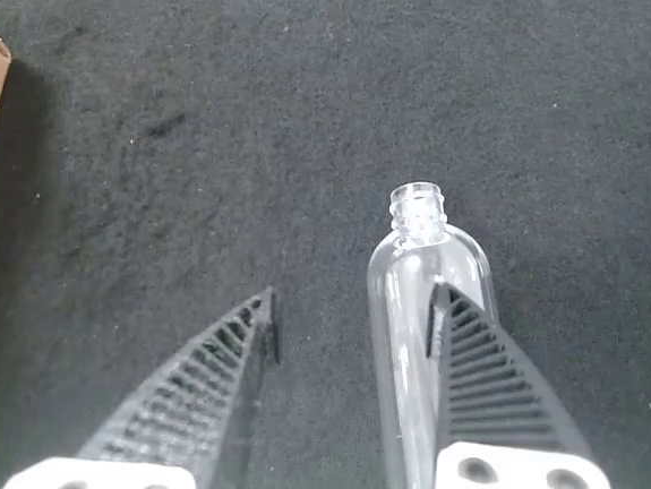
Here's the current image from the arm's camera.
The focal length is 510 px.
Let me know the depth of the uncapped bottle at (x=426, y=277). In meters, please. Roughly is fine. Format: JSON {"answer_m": 0.17}
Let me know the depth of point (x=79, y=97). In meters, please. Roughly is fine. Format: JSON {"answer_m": 0.24}
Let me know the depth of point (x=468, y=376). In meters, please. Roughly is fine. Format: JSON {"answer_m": 0.11}
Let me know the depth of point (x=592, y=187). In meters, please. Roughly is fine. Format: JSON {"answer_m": 0.20}
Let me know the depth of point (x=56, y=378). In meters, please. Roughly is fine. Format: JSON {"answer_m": 0.20}
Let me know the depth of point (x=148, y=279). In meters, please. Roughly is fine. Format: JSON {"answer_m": 0.21}
